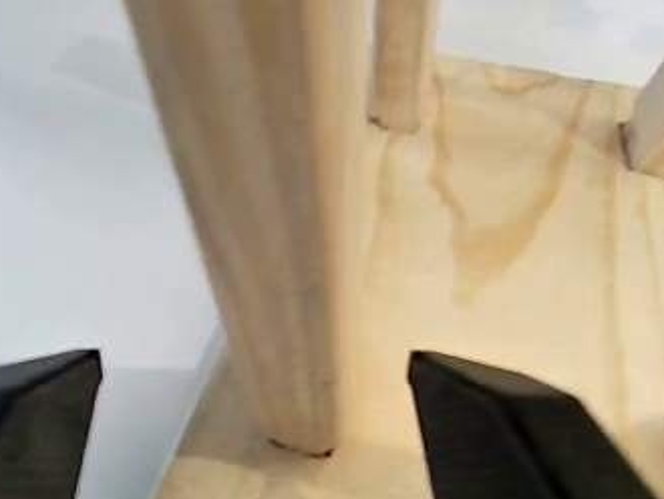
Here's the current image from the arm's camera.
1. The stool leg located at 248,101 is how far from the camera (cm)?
6.3 centimeters.
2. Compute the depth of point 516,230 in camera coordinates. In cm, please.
19.4 centimeters.
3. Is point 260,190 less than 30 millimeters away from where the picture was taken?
Nope.
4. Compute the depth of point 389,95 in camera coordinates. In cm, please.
22.4 centimeters.
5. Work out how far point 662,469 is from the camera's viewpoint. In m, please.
0.135 meters.
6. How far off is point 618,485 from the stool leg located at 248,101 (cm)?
5.3 centimeters.
